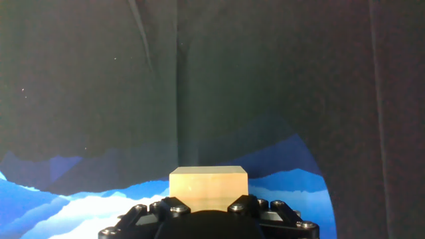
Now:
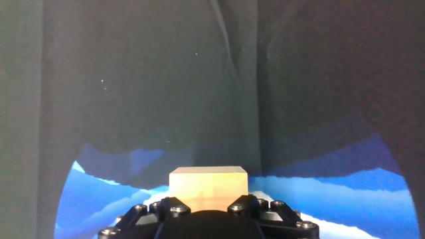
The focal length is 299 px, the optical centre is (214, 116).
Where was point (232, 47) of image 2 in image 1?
[152, 50]
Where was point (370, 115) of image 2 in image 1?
[290, 115]
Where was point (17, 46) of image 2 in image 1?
out of view
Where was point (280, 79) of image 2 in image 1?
[200, 81]
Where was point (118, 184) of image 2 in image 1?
[38, 190]
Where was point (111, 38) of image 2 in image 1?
[30, 46]
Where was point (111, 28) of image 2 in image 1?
[30, 36]
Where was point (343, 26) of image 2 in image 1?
[264, 25]
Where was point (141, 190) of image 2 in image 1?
[59, 196]
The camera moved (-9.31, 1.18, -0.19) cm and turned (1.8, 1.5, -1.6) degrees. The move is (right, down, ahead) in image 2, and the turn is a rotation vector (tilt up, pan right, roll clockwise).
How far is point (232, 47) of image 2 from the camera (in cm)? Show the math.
In image 1: (152, 50)
Lens distortion: small
Without the rotation = (152, 50) rotated by (-1.8, -1.5, 1.6) degrees = (146, 58)
Disparity in x = 146 - 232 = -86 px
Pixels from centre = 146 - 214 = -68 px
Depth = (focal length * move right - pixels from centre * move ahead) / disparity = (299 * (-9.31) - (-68) * (-0.19)) / (-86) = (-2783.69 - 12.92) / (-86) = -2796.61 / (-86) = 32.5 cm
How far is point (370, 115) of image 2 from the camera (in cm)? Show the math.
In image 1: (290, 115)
Lens distortion: small
Without the rotation = (290, 115) rotated by (-1.8, -1.5, 1.6) degrees = (282, 126)
Disparity in x = 282 - 370 = -88 px
Pixels from centre = 282 - 214 = 68 px
Depth = (focal length * move right - pixels from centre * move ahead) / disparity = (299 * (-9.31) - 68 * (-0.19)) / (-88) = (-2783.69 - (-12.92)) / (-88) = -2770.77 / (-88) = 31.5 cm
